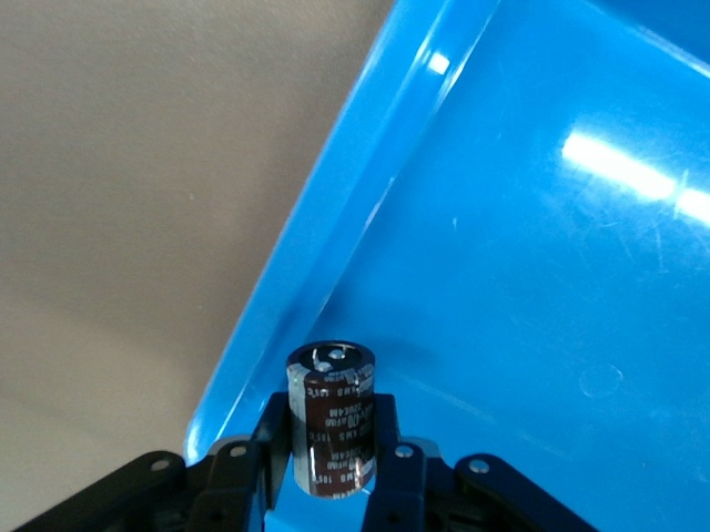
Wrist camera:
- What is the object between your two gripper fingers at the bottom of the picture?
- An electrolytic capacitor
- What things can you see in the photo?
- A capacitor, a blue tray, gripper fingers and a beige surface
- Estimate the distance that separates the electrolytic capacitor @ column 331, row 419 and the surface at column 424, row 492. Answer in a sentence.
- The actual distance between the electrolytic capacitor @ column 331, row 419 and the surface at column 424, row 492 is close to 4.7cm.
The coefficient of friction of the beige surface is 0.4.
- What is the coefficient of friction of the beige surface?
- The beige surface has a coefficient of friction of 0.4.
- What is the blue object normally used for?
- Holding or carrying items
